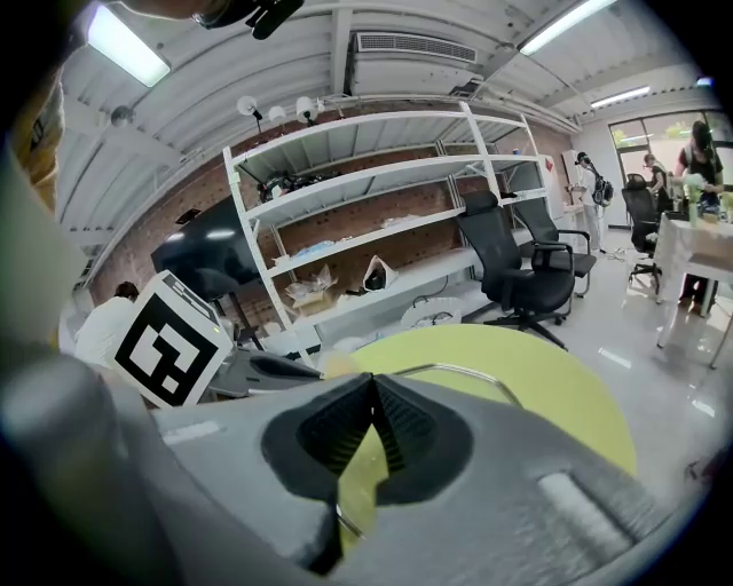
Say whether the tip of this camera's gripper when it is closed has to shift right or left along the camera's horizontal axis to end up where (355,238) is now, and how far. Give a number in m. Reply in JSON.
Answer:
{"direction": "left", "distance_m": 0.085}

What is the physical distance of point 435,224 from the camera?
1943 mm

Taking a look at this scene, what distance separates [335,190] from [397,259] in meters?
1.028

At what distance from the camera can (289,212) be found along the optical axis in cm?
131.6

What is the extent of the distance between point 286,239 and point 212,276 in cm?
80.1

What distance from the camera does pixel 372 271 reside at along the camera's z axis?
1.517 metres

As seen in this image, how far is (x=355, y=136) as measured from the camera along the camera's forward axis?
1190mm

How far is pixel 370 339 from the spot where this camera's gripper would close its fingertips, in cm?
140.5

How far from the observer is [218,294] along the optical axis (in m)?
1.278

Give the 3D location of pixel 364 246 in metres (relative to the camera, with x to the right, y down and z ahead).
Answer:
(-0.046, -0.455, 1.851)

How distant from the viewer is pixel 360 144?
1354 mm

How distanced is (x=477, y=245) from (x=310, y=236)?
5.002 feet

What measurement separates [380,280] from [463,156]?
128.8 cm

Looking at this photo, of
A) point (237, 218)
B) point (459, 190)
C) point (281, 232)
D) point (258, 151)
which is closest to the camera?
point (258, 151)

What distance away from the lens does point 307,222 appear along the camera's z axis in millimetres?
1676

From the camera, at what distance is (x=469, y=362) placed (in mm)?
312

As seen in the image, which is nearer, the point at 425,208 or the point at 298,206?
the point at 298,206

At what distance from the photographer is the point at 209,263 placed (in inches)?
46.69

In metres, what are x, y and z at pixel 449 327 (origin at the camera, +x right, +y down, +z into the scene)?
(0.219, 0.108, 0.440)

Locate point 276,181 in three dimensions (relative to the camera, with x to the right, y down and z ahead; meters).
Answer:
(-0.670, -0.777, 1.051)

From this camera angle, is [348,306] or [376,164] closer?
[348,306]

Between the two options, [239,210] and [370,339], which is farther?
[370,339]

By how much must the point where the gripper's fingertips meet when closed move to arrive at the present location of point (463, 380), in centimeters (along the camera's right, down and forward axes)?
(18.1, 11.7, 16.8)

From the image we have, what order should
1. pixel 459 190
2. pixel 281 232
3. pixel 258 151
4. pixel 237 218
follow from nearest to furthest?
pixel 258 151 < pixel 237 218 < pixel 281 232 < pixel 459 190

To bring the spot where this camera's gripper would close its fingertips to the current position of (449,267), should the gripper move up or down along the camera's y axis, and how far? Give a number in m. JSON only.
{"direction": "up", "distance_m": 0.230}

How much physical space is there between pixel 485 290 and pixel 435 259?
744 millimetres

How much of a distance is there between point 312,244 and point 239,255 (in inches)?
28.48
